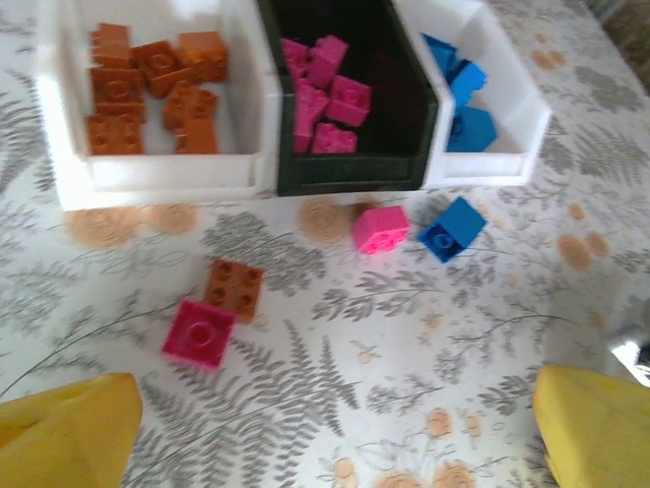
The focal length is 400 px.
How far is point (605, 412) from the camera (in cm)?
7.0
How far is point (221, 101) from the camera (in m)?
0.311
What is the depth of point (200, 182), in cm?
23.7
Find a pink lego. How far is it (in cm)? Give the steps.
Position in the image: (201, 329)
Edges: (188, 364), (209, 305)
Size in the image = √((209 - 188)² + (364 - 305)²) = 63 px
Actual size ≈ 3.3 cm
Distance = focal length × actual size / size in the image = 400 × 3.3 / 63 = 21.0 cm
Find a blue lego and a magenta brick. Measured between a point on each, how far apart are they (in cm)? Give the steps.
Blue lego: at (457, 228), depth ≈ 30.1 cm
Magenta brick: at (348, 107), depth ≈ 32.6 cm
Gap across the image ≈ 13.0 cm
Depth gap = 32.6 - 30.1 = 2.5 cm
Total distance = √(gap across the image² + depth gap²) = √(13.0² + 2.5²) = 13.2 cm
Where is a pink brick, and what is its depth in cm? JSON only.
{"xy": [332, 139], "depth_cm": 30.8}
